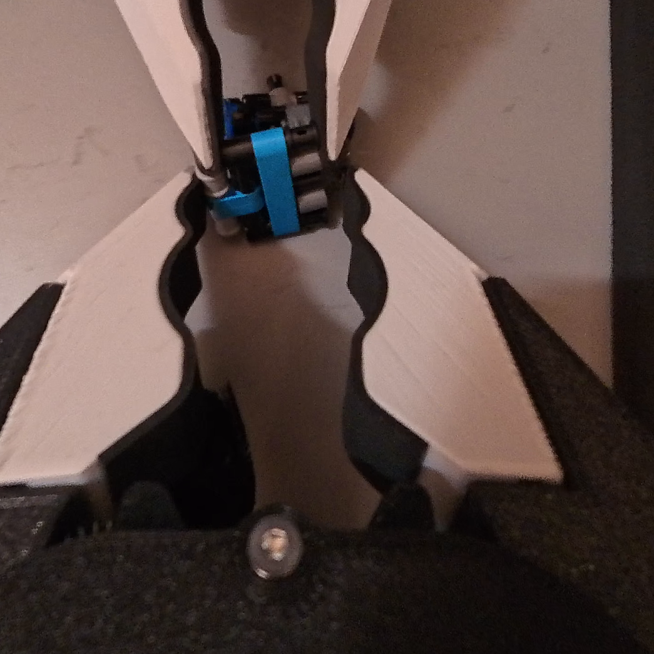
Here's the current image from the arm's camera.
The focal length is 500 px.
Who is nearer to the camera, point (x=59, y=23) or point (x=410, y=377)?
point (x=410, y=377)

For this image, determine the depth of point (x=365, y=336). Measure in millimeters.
85

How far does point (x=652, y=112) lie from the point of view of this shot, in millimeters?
156

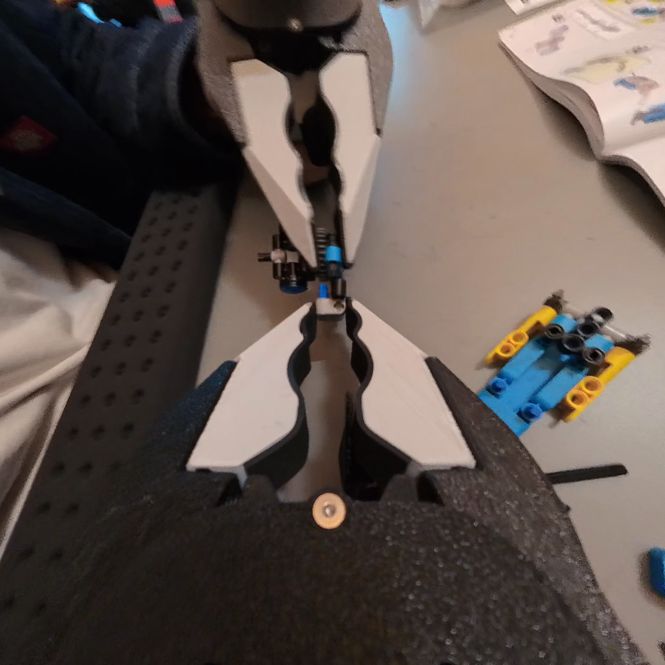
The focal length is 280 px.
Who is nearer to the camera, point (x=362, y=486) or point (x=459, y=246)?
point (x=362, y=486)

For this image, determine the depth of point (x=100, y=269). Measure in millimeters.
360

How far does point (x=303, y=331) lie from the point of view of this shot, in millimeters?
114

